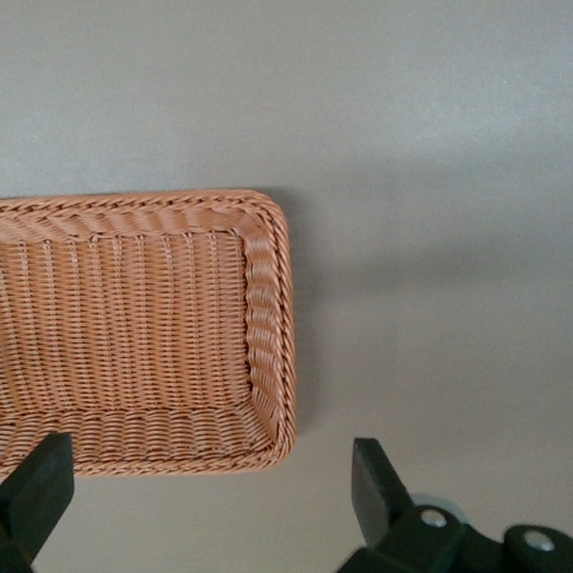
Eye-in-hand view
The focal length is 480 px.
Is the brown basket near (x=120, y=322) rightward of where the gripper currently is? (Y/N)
N
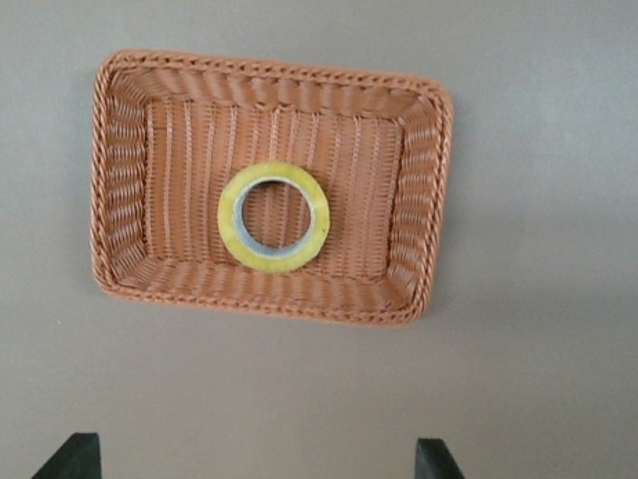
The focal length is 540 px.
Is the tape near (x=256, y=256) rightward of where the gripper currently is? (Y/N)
N
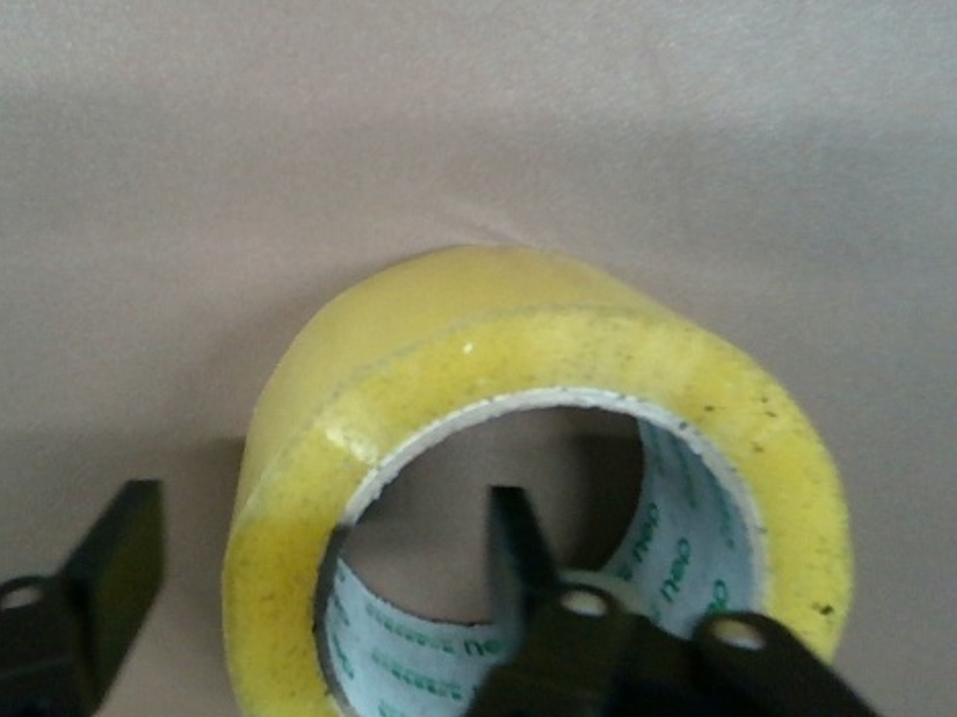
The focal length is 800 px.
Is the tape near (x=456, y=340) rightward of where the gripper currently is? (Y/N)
Y
